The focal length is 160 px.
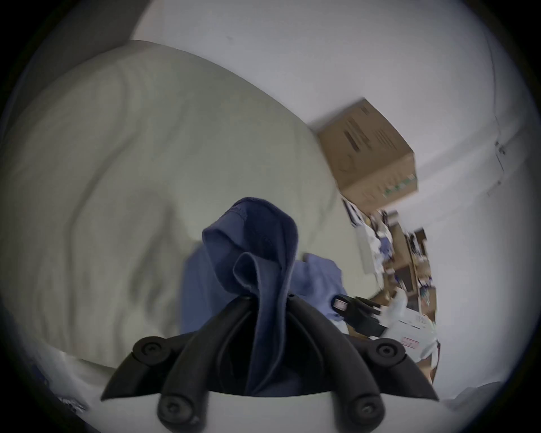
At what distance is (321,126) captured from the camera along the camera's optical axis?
107.6cm

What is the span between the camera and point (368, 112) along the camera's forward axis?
2.597ft

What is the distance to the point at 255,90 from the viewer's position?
2.550 feet

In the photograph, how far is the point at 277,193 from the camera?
0.46 meters

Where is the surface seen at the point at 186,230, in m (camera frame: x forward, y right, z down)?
(0.245, -0.141, 0.023)

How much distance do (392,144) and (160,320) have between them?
1.10m

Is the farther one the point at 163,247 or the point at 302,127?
the point at 302,127

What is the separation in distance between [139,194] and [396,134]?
1.09m

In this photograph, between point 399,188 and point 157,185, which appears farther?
point 399,188

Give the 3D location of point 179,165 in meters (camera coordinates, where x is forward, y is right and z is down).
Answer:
(0.280, -0.184, -0.104)

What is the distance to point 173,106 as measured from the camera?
1.064 feet

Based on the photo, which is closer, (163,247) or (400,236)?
(163,247)

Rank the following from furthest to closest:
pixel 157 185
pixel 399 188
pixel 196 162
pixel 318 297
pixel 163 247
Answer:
pixel 399 188
pixel 318 297
pixel 196 162
pixel 157 185
pixel 163 247

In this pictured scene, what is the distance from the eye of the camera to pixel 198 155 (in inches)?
12.74

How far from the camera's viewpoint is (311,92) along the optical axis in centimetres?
82.1

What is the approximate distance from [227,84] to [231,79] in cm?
13.9

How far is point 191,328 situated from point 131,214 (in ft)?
0.64

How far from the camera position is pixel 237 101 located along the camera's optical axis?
56.9 centimetres

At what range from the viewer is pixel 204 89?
456 millimetres

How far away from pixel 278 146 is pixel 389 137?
659mm

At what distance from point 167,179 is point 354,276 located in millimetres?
720

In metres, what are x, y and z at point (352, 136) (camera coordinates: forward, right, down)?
(0.868, 0.531, -0.522)

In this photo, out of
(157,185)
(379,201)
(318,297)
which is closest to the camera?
(157,185)
